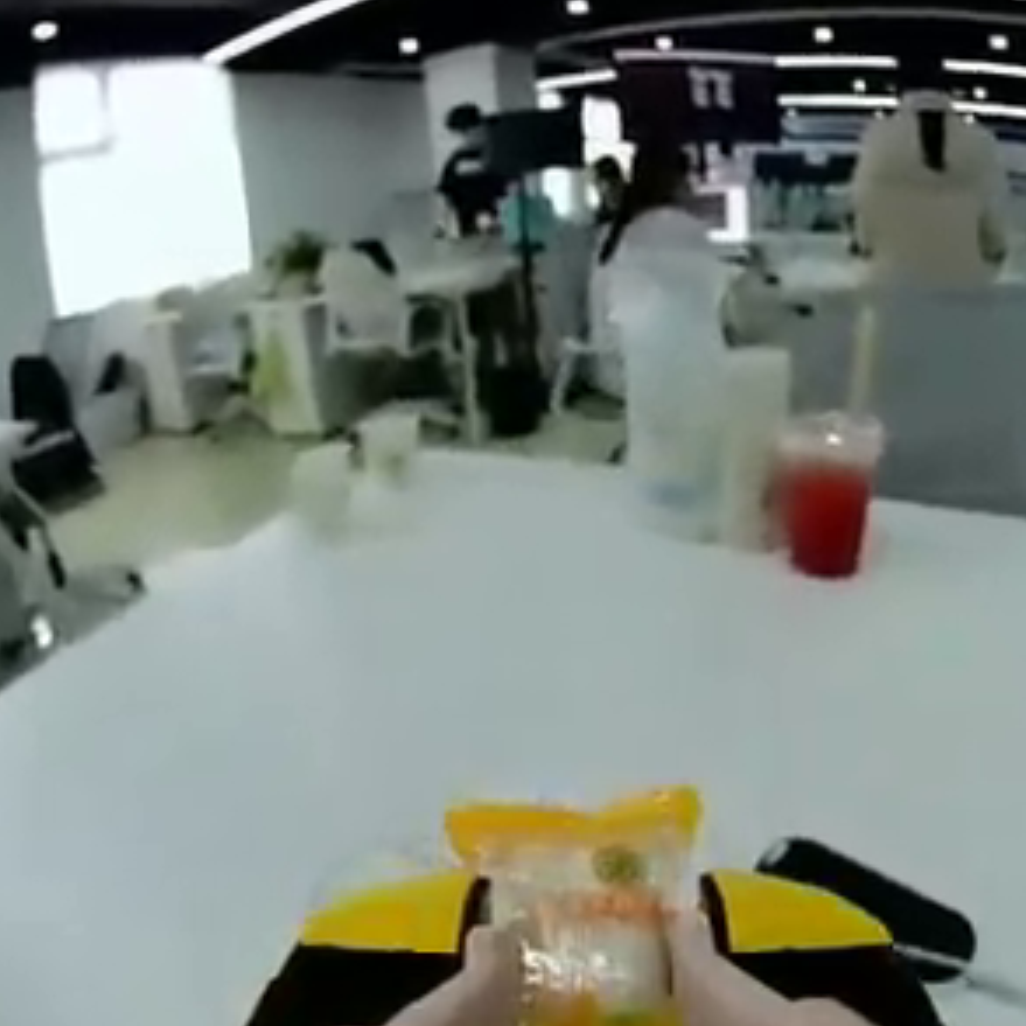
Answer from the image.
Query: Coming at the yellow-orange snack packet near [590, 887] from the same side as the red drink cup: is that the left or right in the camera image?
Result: right
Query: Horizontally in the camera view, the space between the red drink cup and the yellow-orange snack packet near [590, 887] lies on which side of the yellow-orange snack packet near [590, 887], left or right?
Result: right
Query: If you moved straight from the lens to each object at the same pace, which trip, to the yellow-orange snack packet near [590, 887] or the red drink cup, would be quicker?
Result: the yellow-orange snack packet
